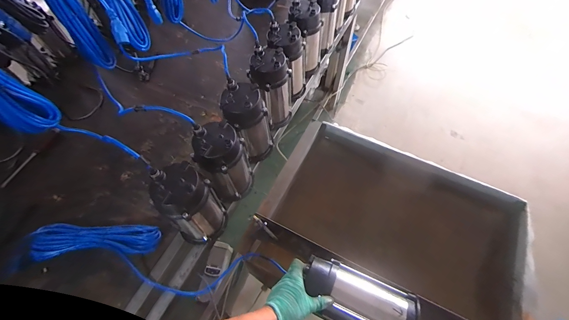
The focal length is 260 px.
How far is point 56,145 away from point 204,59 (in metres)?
0.636

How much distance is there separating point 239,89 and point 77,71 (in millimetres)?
746

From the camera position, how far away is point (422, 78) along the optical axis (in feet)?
6.705

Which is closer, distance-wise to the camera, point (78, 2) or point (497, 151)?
point (78, 2)

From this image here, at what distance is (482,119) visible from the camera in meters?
1.782

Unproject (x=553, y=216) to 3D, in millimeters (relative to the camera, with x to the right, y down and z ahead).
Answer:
(1576, 333, 1530)

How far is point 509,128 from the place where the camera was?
169.1cm

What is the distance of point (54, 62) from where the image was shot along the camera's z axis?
1093 mm

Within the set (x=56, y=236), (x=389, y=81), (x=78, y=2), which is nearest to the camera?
(x=78, y=2)

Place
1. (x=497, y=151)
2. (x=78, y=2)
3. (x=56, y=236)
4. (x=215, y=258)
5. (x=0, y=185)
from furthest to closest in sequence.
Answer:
1. (x=497, y=151)
2. (x=215, y=258)
3. (x=0, y=185)
4. (x=56, y=236)
5. (x=78, y=2)

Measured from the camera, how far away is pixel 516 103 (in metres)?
1.758

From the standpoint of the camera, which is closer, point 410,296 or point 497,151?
point 410,296

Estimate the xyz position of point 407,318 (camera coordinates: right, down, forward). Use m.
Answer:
(0.260, 0.334, 0.551)

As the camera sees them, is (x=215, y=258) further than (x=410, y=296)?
Yes

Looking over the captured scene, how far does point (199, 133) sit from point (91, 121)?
601 mm

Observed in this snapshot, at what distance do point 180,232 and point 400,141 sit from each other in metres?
1.644

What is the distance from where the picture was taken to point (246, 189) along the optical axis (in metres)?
0.824

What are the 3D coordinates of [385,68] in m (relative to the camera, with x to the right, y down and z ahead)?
(0.833, -0.754, 2.156)

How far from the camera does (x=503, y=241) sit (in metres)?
0.814

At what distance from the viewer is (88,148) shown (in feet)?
2.993

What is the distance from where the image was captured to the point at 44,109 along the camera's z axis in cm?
56.5

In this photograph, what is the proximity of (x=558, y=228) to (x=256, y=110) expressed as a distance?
1898mm

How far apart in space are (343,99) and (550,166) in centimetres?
132.1
